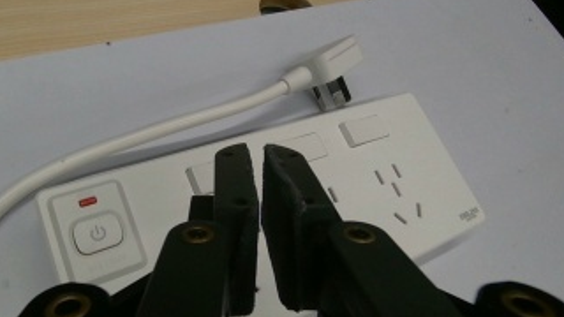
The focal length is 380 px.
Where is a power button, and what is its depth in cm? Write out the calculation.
Location: (97, 233)
Edges: (75, 240), (120, 225)
Apparent span = √((120 - 75)² + (240 - 225)²) = 47 px
Actual span ≈ 1.7 cm
Distance from the camera = focal length · actual span / apparent span = 380 · 1.7 / 47 = 13.7 cm
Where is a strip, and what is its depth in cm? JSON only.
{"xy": [385, 175], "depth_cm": 20.0}
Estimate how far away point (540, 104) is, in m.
0.30
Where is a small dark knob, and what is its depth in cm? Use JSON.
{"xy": [284, 0], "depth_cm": 30.7}
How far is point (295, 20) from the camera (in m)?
0.26
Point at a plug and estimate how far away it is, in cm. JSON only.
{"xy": [332, 60], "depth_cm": 20.7}
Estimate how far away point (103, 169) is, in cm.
18.7
